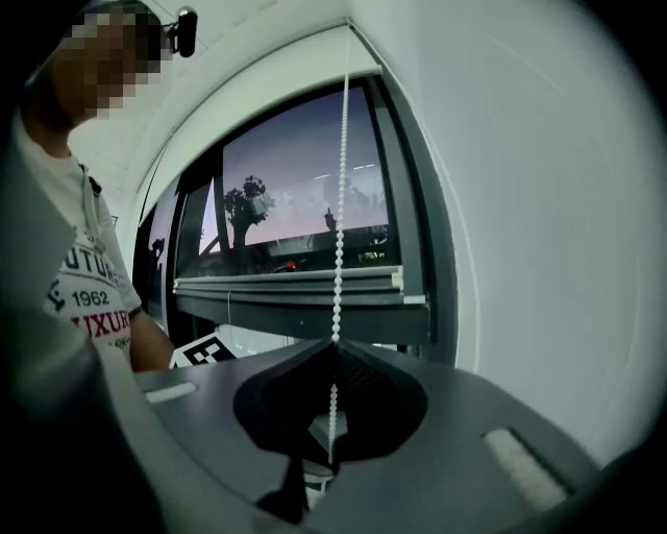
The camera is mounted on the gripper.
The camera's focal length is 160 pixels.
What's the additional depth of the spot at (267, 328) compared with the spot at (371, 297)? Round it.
7 centimeters
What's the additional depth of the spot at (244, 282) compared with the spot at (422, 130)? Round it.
14 centimeters
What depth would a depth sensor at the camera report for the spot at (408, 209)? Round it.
24 centimeters
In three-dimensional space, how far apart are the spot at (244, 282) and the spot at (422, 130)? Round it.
48 centimeters
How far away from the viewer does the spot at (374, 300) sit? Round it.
24 centimeters
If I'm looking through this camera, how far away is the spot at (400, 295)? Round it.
23 centimeters
